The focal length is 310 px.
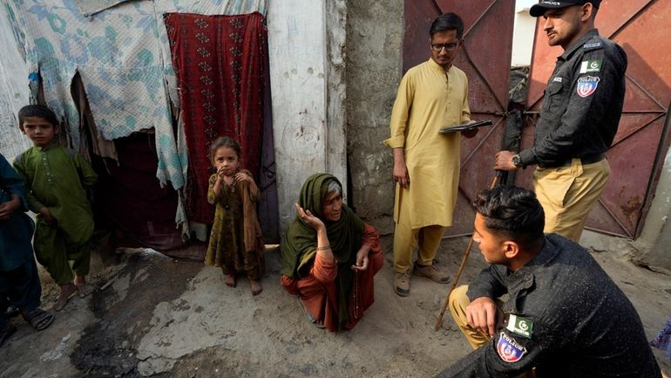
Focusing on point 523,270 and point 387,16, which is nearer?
point 523,270

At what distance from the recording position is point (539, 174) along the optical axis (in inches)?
83.0

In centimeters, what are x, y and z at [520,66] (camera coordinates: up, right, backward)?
(197, 298, -504)

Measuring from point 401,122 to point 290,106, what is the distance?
96cm

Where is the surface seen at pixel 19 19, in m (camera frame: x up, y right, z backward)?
(1.34, -2.50, -2.48)

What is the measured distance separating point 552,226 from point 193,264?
3.05 metres

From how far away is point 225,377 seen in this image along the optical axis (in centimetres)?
212

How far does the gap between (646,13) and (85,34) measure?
5547 millimetres

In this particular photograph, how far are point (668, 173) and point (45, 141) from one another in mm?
5957

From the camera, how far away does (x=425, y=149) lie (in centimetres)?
263

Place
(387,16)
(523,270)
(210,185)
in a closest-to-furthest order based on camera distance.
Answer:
(523,270) → (210,185) → (387,16)

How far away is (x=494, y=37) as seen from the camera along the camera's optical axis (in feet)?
12.7

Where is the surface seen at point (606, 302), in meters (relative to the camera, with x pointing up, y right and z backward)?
(-0.44, 1.04, -1.20)

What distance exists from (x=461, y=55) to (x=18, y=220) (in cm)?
456

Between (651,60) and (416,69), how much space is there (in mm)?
2915

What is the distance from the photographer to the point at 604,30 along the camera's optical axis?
375 cm

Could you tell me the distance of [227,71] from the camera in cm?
268

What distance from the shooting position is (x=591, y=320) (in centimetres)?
118

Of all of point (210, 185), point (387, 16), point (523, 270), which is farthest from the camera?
point (387, 16)

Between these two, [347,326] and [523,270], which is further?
[347,326]

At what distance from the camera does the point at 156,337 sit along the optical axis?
94.7 inches

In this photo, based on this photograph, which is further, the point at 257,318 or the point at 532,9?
the point at 257,318

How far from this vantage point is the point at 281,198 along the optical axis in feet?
9.66
